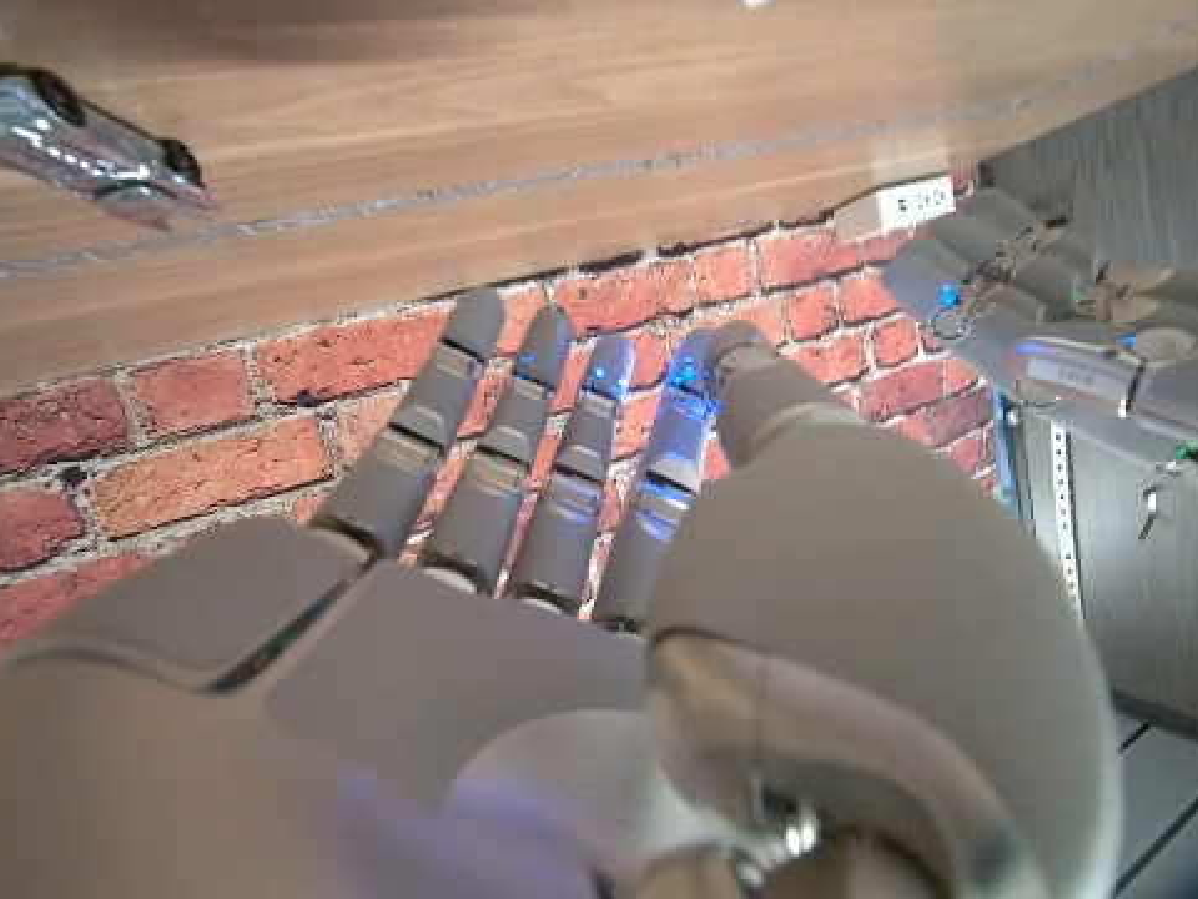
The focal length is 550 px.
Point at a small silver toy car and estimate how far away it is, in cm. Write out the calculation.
Position in the image: (63, 143)
Opposite edges: (52, 184), (86, 100)
Size in the image = √((86 - 52)² + (184 - 100)²) = 91 px
Real size ≈ 2.5 cm
Distance from the camera = focal length · real size / size in the image = 550 · 2.5 / 91 = 15.1 cm
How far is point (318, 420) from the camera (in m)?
0.530
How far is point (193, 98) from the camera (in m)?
0.169
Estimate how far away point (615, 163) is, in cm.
33.3
